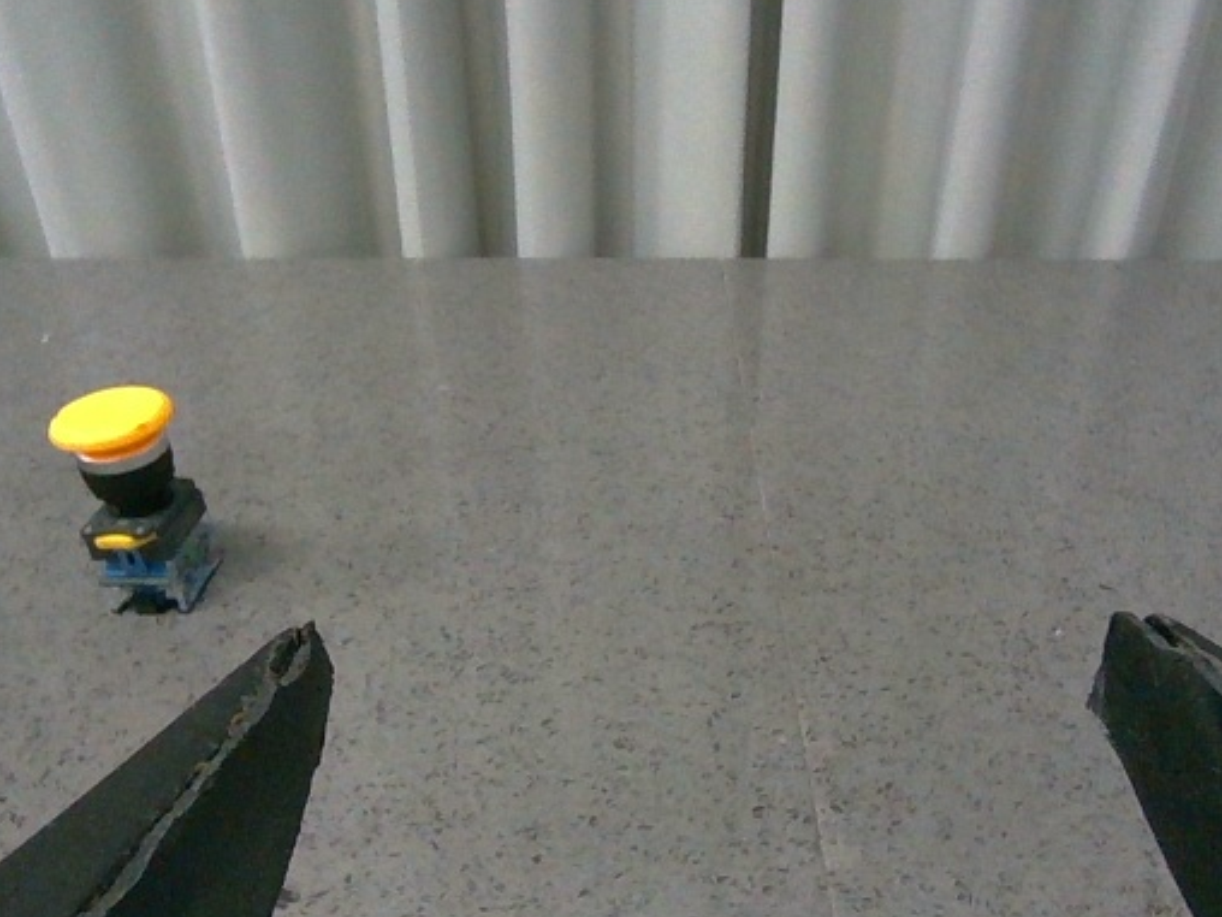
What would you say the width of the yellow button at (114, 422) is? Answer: approx. 0.038 meters
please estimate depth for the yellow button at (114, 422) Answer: approx. 0.316 meters
